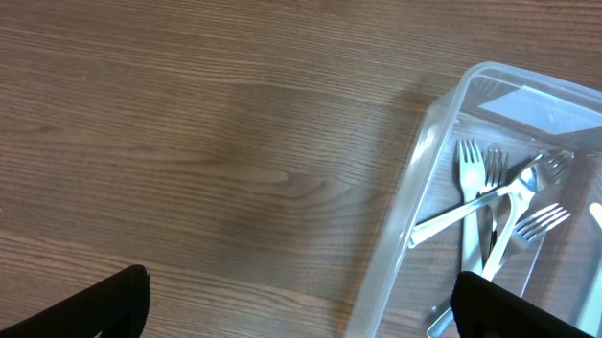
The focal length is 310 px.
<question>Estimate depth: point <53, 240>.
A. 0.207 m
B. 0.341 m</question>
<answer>B</answer>
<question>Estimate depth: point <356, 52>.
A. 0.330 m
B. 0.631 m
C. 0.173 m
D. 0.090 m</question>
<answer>A</answer>
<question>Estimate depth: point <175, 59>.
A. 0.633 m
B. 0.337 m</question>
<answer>B</answer>
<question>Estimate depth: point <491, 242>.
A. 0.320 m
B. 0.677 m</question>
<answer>A</answer>
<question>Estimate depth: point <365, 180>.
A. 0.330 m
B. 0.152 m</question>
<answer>A</answer>
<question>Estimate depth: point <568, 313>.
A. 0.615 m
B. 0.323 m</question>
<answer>B</answer>
